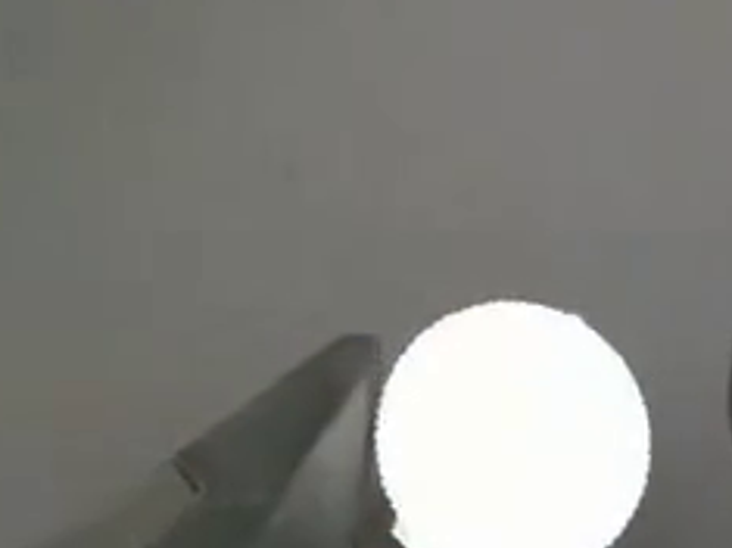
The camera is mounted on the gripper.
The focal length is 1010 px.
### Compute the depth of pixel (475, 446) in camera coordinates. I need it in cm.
about 9.7 cm

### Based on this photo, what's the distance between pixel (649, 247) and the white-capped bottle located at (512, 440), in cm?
about 7.7 cm

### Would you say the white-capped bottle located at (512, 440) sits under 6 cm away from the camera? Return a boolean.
false

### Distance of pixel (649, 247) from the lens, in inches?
about 6.4 in

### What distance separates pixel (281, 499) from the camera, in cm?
about 7.0 cm

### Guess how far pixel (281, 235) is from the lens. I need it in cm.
about 16.7 cm

